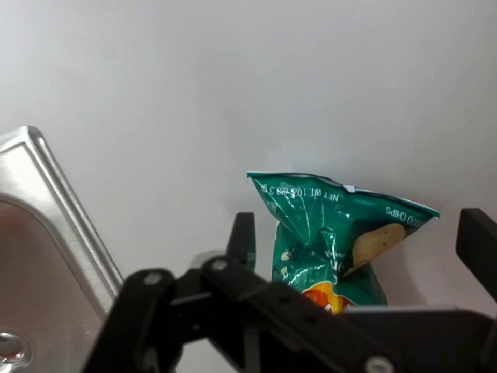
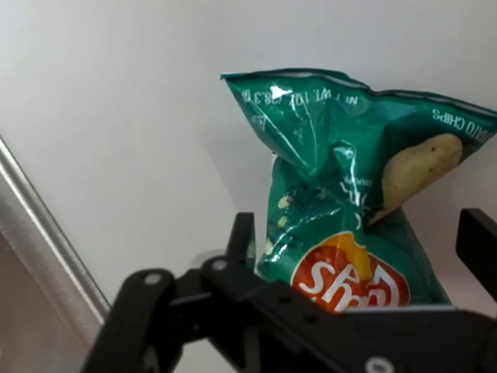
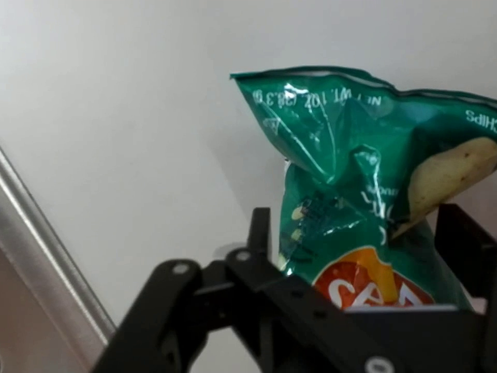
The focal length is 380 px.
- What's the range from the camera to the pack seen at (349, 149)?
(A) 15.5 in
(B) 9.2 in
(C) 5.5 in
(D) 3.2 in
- (C)
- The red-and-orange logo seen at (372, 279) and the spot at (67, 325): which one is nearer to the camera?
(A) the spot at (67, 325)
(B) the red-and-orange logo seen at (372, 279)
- (B)
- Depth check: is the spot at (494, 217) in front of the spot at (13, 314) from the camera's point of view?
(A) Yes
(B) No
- (A)
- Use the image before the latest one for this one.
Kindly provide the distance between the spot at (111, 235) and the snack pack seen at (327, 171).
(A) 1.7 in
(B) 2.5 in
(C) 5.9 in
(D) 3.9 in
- (C)
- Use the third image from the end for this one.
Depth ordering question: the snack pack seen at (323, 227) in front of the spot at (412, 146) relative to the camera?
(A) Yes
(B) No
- (A)
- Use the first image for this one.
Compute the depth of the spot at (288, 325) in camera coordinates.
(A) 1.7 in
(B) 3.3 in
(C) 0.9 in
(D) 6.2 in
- (B)
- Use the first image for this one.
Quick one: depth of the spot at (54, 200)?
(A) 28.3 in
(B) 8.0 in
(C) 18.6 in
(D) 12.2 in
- (D)
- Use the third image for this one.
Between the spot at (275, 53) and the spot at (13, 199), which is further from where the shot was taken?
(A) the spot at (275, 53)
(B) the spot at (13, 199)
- (B)
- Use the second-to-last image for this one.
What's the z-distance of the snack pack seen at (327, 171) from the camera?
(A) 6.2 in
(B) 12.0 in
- (A)
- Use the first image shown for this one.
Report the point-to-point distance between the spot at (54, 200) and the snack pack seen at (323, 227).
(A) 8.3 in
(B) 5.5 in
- (A)
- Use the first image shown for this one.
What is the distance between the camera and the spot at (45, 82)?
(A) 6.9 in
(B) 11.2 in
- (B)
